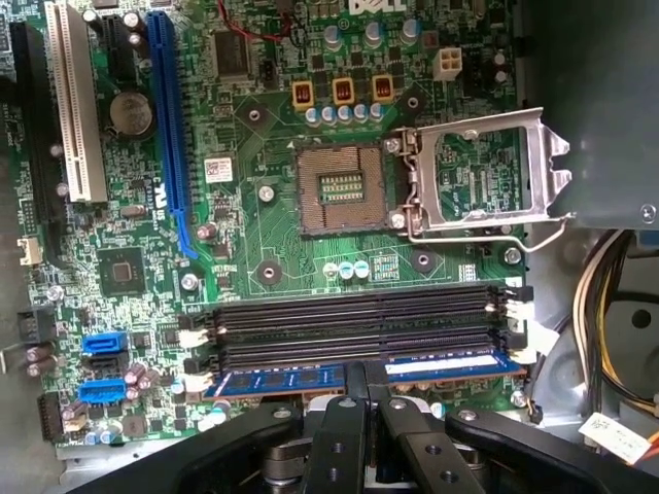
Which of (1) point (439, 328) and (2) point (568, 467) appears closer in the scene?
(2) point (568, 467)

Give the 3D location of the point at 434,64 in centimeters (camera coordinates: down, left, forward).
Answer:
(-8.8, -4.9, 18.9)

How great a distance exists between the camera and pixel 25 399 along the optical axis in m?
0.194

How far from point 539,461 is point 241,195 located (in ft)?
0.515

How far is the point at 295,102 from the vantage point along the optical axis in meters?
0.185

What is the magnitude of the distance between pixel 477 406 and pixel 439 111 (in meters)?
0.147

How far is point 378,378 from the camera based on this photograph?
0.510ft

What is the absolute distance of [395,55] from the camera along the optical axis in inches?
7.51

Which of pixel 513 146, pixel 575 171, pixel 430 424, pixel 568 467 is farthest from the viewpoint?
pixel 513 146

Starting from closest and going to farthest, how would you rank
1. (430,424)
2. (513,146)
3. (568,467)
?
(568,467) < (430,424) < (513,146)

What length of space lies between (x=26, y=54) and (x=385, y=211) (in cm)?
17.8

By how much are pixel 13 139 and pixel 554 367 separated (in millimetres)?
294

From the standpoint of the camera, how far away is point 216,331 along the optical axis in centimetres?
19.3

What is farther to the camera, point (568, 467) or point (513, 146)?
point (513, 146)

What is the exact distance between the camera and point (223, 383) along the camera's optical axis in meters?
0.182

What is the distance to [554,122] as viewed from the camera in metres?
0.178

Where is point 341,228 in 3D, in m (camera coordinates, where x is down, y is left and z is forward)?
(-0.011, -0.005, 0.195)

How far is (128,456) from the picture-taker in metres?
0.216

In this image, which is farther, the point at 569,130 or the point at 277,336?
the point at 277,336

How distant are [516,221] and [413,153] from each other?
2.16 inches

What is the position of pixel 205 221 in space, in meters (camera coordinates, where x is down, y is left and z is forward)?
(-0.014, 0.060, 0.197)

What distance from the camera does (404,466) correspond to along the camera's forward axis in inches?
3.68

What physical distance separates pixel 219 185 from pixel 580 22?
0.165m
